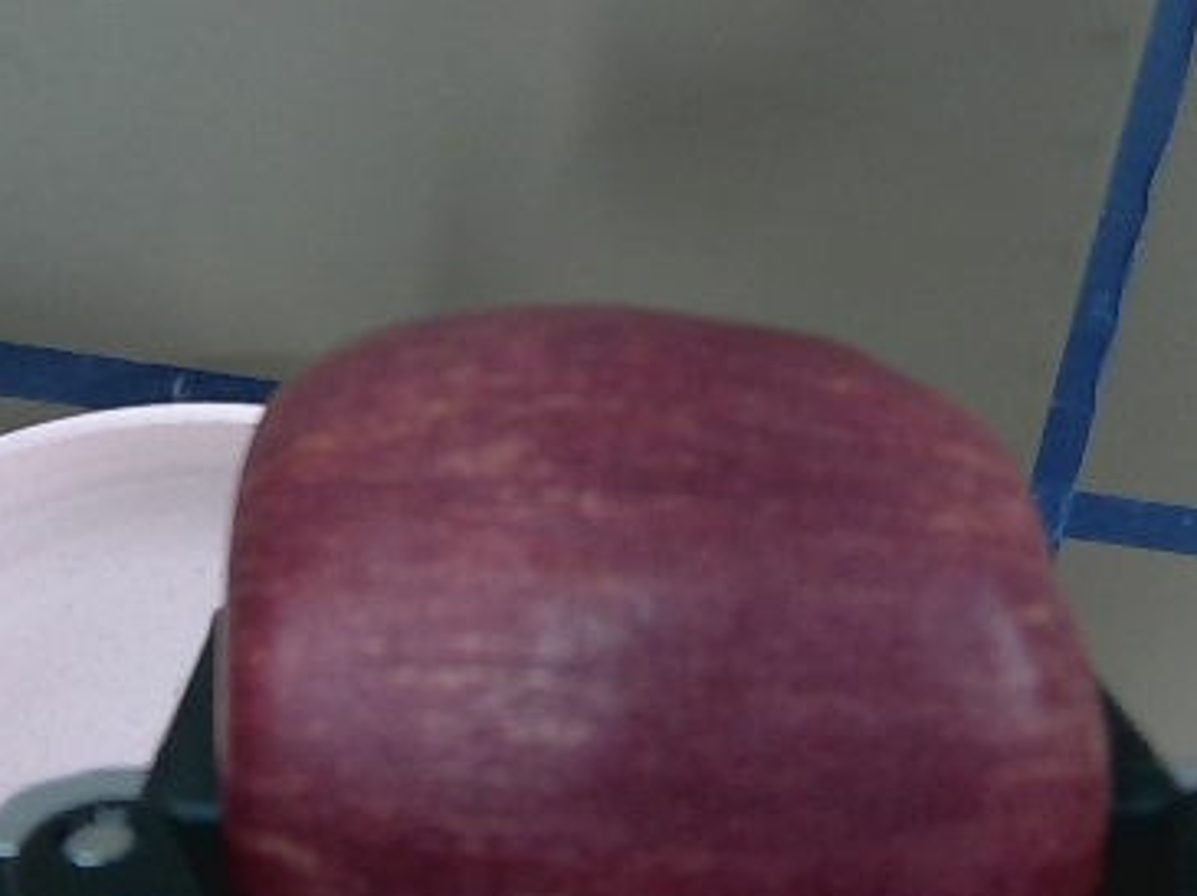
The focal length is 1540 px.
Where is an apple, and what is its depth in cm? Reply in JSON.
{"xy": [664, 726], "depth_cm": 11.1}
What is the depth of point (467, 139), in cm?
27.3
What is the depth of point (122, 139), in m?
0.266
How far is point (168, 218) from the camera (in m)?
0.270
